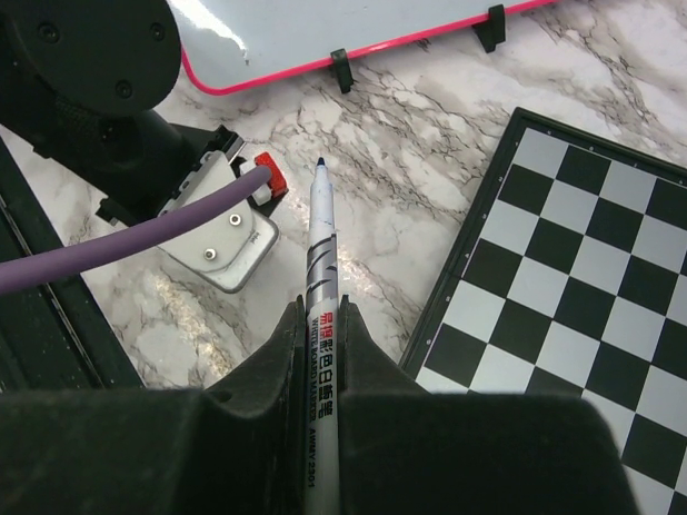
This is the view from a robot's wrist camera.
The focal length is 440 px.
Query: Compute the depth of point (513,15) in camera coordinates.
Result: 41.7 cm.
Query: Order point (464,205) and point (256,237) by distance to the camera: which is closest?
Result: Point (256,237).
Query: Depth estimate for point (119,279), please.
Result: 37.3 cm.
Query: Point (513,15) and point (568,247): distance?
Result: 24.4 cm.
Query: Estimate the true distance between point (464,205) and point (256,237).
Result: 21.8 cm.
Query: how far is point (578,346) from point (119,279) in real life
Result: 36.9 cm.
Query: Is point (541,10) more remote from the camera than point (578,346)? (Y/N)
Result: Y.
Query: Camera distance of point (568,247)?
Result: 32.9 cm.
